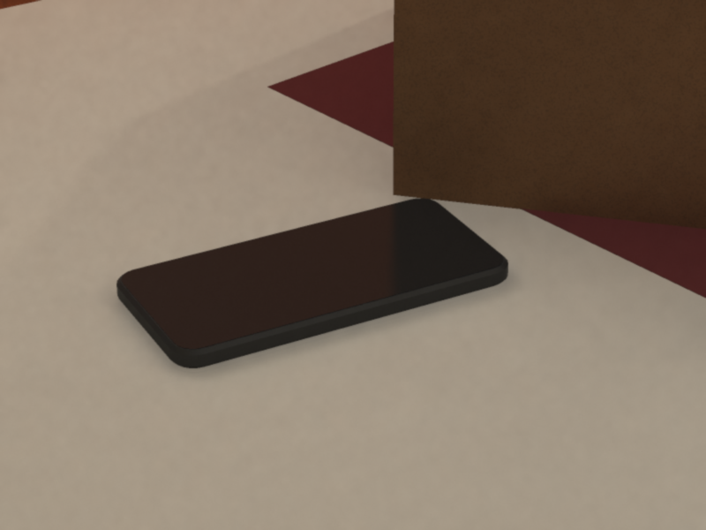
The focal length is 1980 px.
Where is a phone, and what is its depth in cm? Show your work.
Position in the image: (308, 281)
Opposite edges: (141, 325), (481, 238)
Apparent span = sqrt((481 - 141)^2 + (325 - 238)^2) = 351 px
Real span ≈ 14.6 cm
Distance = focal length * real span / apparent span = 1980 * 14.6 / 351 = 82.4 cm
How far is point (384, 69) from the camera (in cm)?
97.0
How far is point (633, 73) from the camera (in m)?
0.800
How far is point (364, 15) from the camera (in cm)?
103.2
